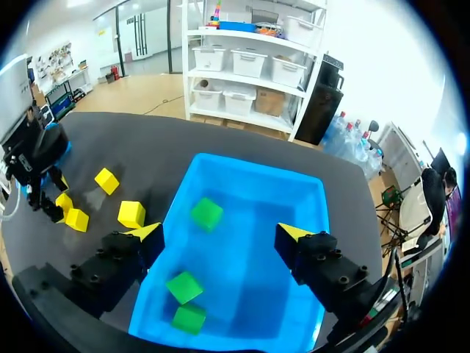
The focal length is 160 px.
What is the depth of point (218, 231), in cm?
19.6
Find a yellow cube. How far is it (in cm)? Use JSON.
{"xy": [106, 180], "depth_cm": 20.2}
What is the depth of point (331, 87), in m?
0.985
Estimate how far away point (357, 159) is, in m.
0.884
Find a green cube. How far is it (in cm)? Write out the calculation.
Pixel: (206, 213)
Opposite edges: (195, 206), (218, 222)
Size in pixels = √((218 - 195)² + (222 - 206)²) = 28 px
Real size ≈ 3.5 cm
Distance = focal length · real size / size in pixels = 160 · 3.5 / 28 = 20.0 cm
